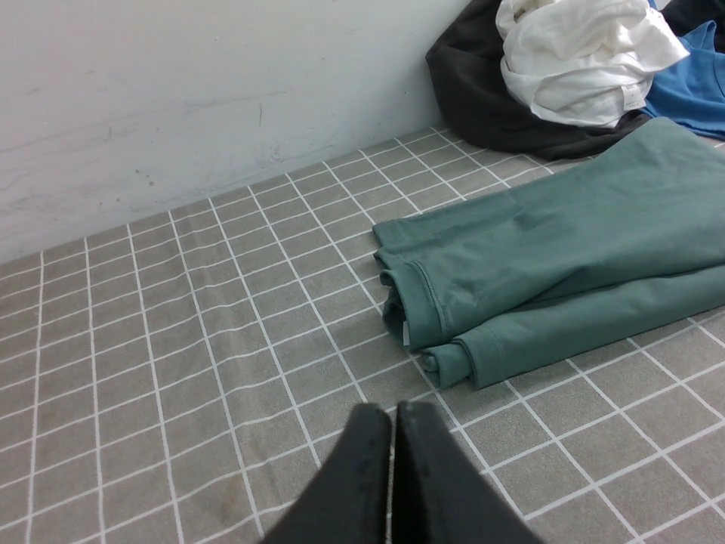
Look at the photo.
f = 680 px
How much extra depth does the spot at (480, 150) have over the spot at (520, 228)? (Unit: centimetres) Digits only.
19.6
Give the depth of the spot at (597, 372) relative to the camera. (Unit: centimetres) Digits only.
47.4
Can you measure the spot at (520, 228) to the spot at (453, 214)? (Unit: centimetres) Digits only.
9.6
